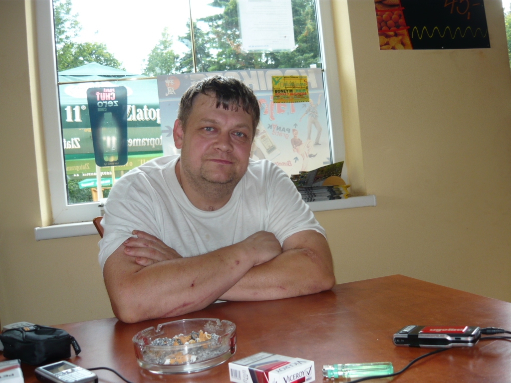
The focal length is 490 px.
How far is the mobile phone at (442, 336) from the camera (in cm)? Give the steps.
Edges: (393, 335), (481, 336)
Real span across the view ≈ 12.5 cm
Apparent span = √((481 − 393)² + (336 − 335)²) = 88 px
Depth = focal length × real span / apparent span = 490 × 12.5 / 88 = 69.6 cm
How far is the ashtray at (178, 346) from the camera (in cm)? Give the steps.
Edges: (134, 350), (236, 339)
Real span across the view ≈ 15.0 cm
Apparent span = √((236 − 134)² + (350 − 339)²) = 103 px
Depth = focal length × real span / apparent span = 490 × 15.0 / 103 = 71.4 cm
